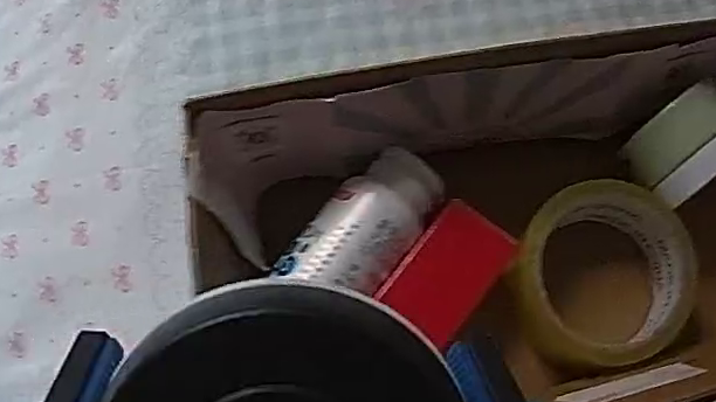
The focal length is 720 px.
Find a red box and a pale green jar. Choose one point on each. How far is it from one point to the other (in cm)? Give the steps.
Red box: at (449, 283), depth ≈ 33.6 cm
Pale green jar: at (689, 137), depth ≈ 31.6 cm
Gap in the image plane ≈ 14.1 cm
Depth gap = 33.6 - 31.6 = 2.0 cm
Total distance = sqrt(gap in the image plane^2 + depth gap^2) = sqrt(14.1^2 + 2.0^2) = 14.2 cm
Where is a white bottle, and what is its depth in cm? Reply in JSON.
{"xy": [362, 219], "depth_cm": 34.5}
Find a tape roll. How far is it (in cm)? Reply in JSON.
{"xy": [613, 295], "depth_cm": 35.9}
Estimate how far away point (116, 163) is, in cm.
42.9
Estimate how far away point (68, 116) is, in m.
0.445
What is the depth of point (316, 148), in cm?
37.0
